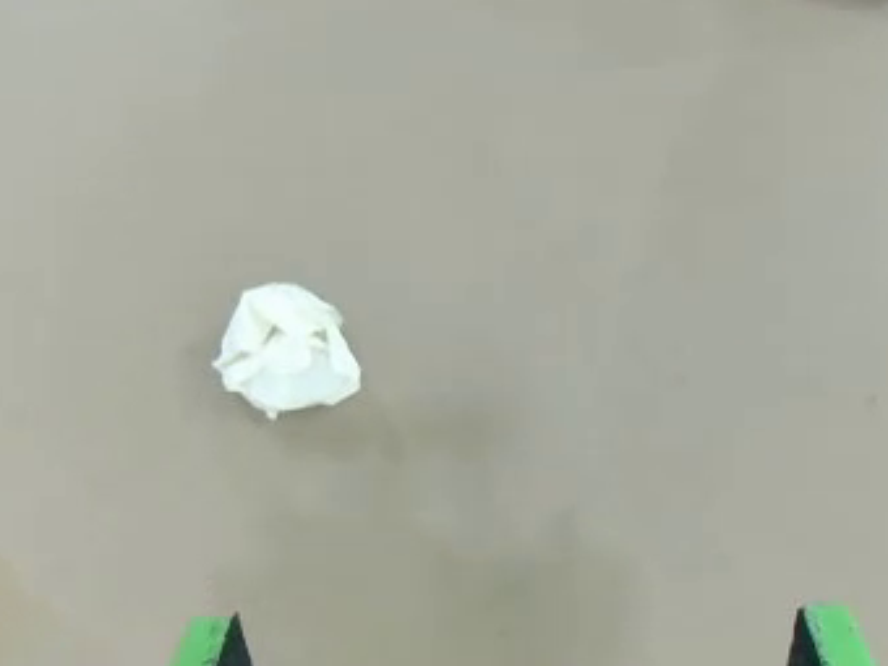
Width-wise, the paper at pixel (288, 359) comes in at 5 centimeters.
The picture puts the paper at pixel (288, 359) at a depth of 35 centimeters.
